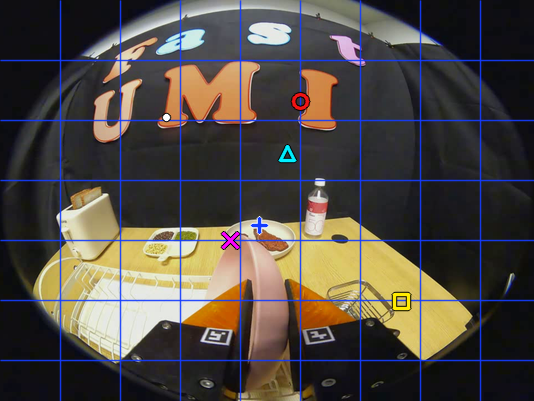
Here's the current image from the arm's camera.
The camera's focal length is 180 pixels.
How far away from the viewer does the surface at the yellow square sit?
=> roughly 9.2 inches
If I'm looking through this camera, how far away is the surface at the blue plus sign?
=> roughly 22.7 inches
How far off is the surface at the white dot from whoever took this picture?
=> roughly 20.3 inches
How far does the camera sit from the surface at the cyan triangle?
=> roughly 24.9 inches
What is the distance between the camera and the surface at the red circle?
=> roughly 22.7 inches
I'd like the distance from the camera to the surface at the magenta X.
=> roughly 19.4 inches
